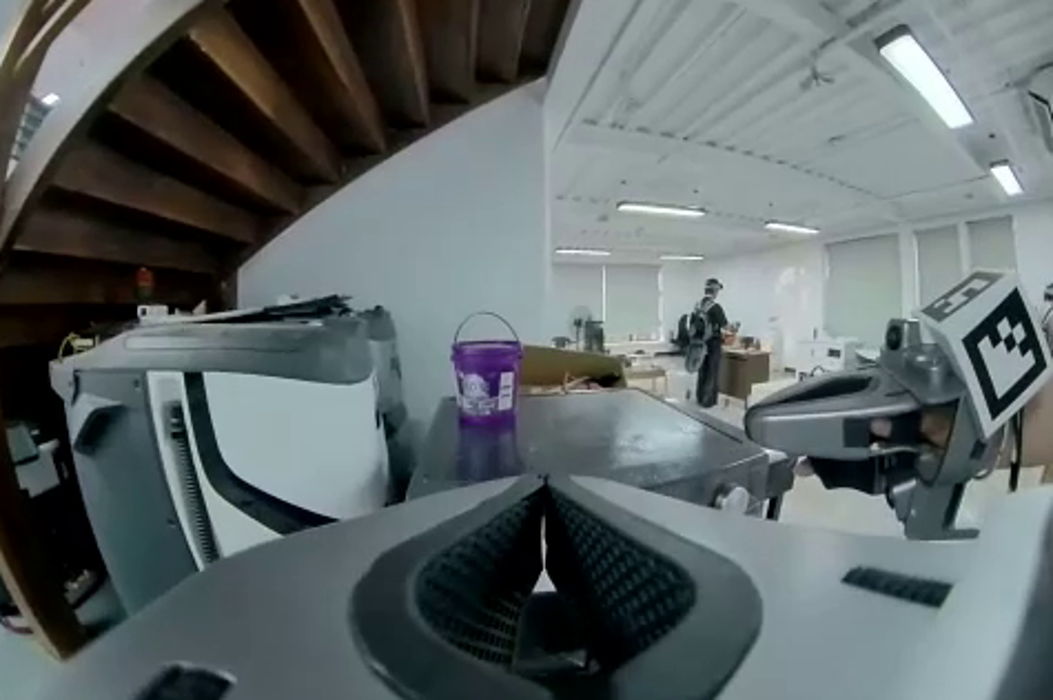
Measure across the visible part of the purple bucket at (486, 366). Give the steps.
Actual size ≈ 13.6 cm
Edge pixels: (455, 369), (517, 369)
Apparent size = 517 − 455 = 62 px
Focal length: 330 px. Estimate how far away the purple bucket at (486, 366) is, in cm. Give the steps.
Distance = focal length × actual size / apparent size = 330 × 13.6 / 62 = 72.4 cm
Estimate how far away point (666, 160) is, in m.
2.845
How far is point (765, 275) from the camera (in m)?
5.221
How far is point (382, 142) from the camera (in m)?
1.541
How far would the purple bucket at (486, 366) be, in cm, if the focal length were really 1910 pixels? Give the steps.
Distance = focal length × actual size / apparent size = 1910 × 13.6 / 62 = 419.0 cm
